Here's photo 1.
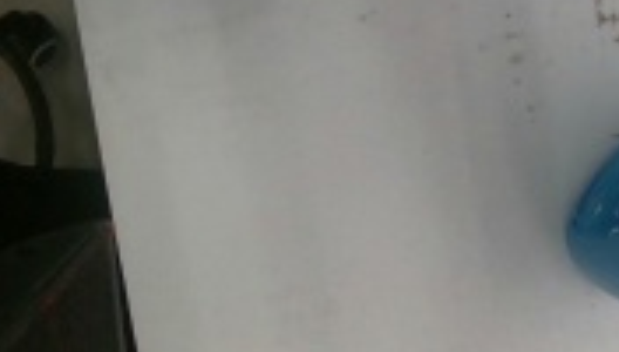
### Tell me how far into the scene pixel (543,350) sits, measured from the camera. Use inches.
14 in

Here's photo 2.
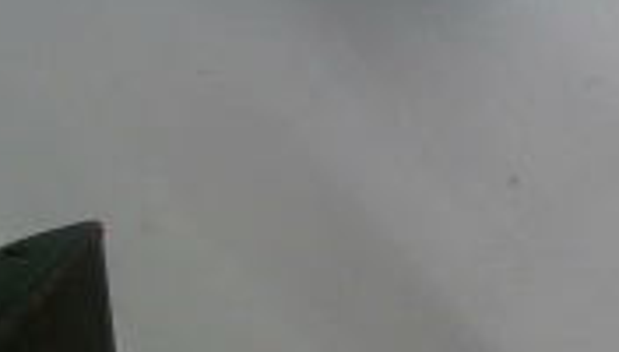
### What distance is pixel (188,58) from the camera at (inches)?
12 in

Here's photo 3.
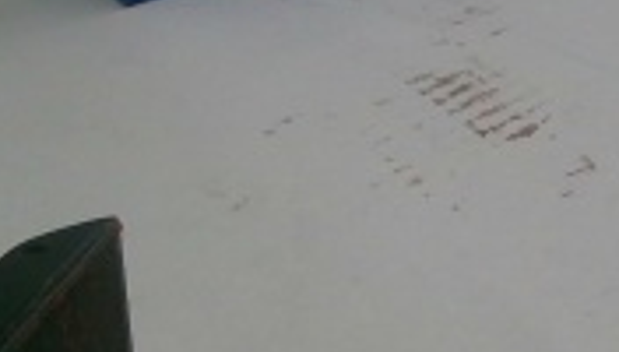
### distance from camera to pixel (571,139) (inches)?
14 in

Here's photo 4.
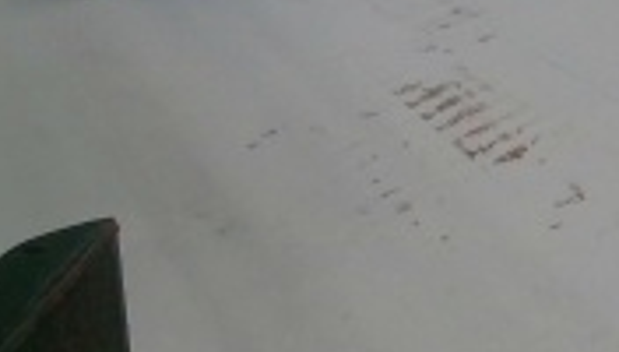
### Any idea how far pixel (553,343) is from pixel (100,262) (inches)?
9 in

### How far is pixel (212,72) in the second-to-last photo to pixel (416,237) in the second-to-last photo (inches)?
8 in

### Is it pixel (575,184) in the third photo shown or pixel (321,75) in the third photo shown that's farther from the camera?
Pixel (321,75) in the third photo shown

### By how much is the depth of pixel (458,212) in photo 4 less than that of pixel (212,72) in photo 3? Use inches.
5 in

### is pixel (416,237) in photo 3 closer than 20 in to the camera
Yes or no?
Yes

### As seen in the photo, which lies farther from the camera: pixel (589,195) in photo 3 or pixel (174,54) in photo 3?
Pixel (174,54) in photo 3

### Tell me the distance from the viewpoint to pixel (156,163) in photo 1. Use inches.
15 in

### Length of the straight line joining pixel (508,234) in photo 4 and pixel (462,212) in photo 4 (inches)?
1 in

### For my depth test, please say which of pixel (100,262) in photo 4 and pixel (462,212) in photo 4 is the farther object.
Pixel (462,212) in photo 4

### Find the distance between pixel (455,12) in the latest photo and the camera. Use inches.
19 in

